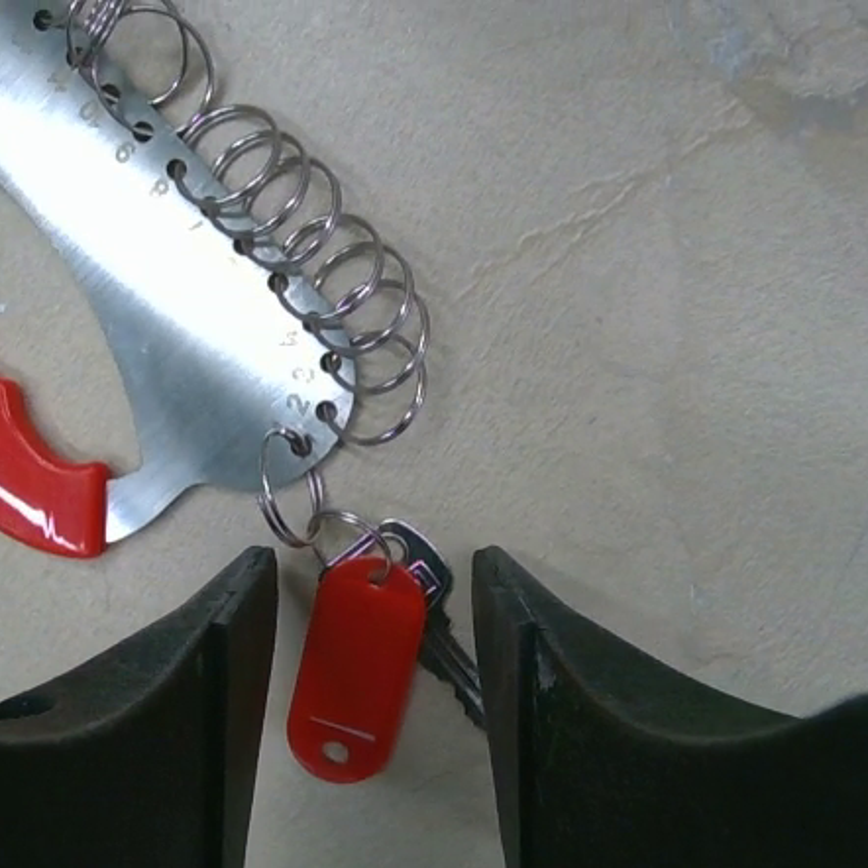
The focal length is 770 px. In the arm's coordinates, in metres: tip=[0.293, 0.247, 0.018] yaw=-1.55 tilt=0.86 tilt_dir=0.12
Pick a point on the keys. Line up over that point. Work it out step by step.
Keys: pixel (354, 672)
Going straight down, the gripper lands at: (374, 561)
Gap right in the image ≈ -0.004 m
Gap up in the image ≈ -0.023 m
Image right, in the arm's axes = (cos(yaw), sin(yaw)) = (cos(-1.55), sin(-1.55)) = (0.021, -1.000)
Image up, in the arm's axes = (-sin(yaw), cos(yaw)) = (1.000, 0.021)
Move = gap right × image right + gap up × image up = -0.004 × (0.021, -1.000) + (-0.023) × (1.000, 0.021) = (-0.023, 0.004) m
Target = tip + move = (0.293, 0.247) + (-0.023, 0.004) = (0.270, 0.251) m
Length of the move = √((-0.023)² + 0.004²) = 0.023 m
Lined up before the move (within 0.02 m)? 0.023 ≥ 0.02, so no
